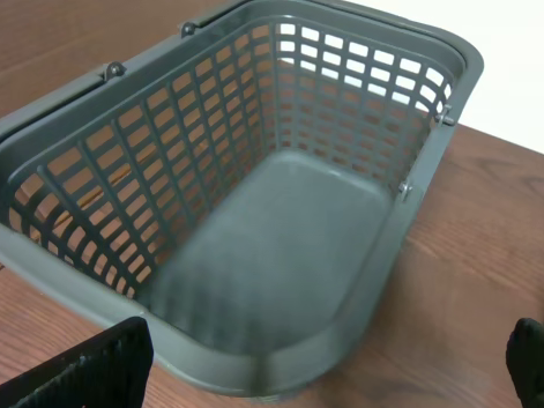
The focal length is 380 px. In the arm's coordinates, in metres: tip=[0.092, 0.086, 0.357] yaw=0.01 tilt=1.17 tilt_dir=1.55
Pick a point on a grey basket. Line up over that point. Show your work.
Grey basket: at (202, 184)
Going straight down, the gripper lands: below the image
Offset right in the image ≈ -0.144 m
Offset up in the image ≈ 0.311 m
Image right, in the arm's axes = (cos(yaw), sin(yaw)) = (cos(0.01), sin(0.01)) = (1.000, 0.010)
Image up, in the arm's axes = (-sin(yaw), cos(yaw)) = (-0.010, 1.000)
Move = offset right × image right + offset up × image up = -0.144 × (1.000, 0.010) + 0.311 × (-0.010, 1.000) = (-0.147, 0.310) m
Goal = tip + move = (0.092, 0.086) + (-0.147, 0.310) = (-0.055, 0.396) m
Distance to move = √((-0.147)² + 0.310²) = 0.343 m
Lined up already (within 0.02 m)? 0.343 ≥ 0.02, so no
